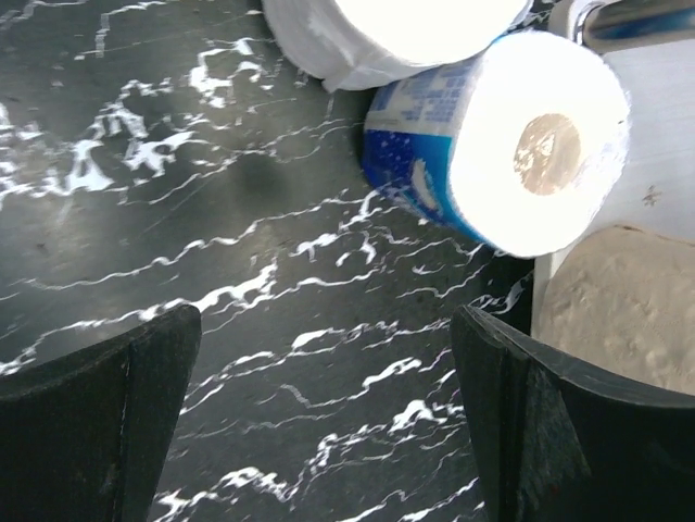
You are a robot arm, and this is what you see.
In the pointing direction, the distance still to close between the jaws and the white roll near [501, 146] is 3.3 inches.
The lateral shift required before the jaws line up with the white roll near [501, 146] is 3.1 inches to the right.
